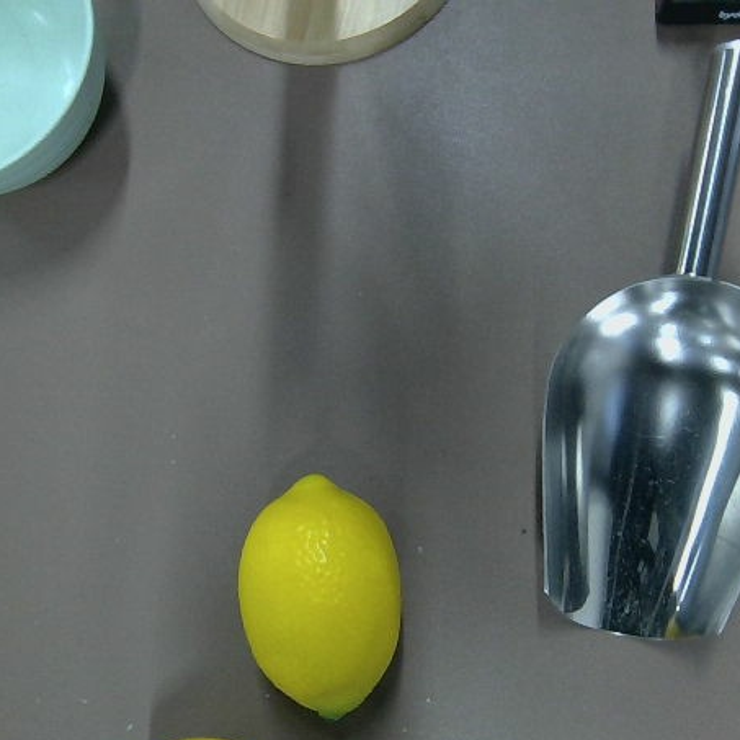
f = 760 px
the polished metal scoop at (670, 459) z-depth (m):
0.30
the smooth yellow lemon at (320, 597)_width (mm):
71
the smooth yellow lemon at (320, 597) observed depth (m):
0.27
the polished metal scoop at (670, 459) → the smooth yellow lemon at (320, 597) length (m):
0.15
